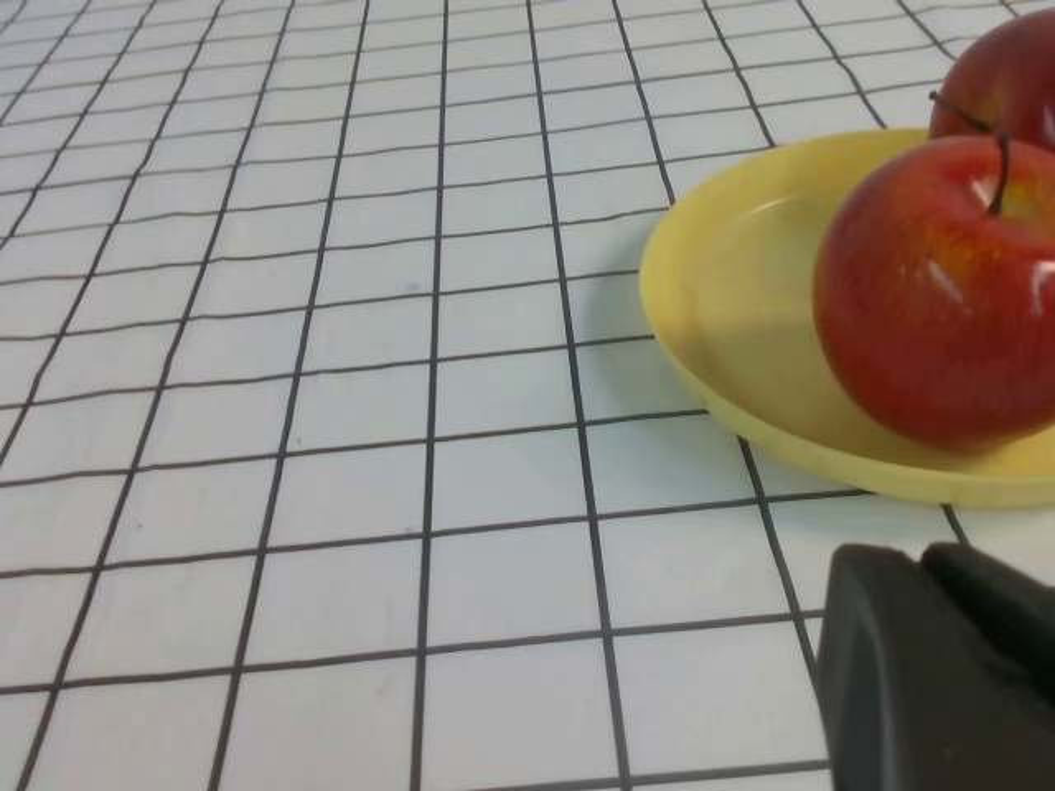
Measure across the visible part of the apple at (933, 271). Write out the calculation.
Real size ≈ 7.9 cm
Edges: (933, 142), (933, 445)
Size in the image = 445 - 142 = 303 px
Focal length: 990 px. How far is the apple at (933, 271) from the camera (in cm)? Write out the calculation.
Distance from the camera = focal length × real size / size in the image = 990 × 7.9 / 303 = 25.8 cm
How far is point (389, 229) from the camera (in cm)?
41.1
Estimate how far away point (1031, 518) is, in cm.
26.5
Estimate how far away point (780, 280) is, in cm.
35.0
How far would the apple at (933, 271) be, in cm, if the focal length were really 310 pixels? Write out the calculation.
Distance from the camera = focal length × real size / size in the image = 310 × 7.9 / 303 = 8.1 cm
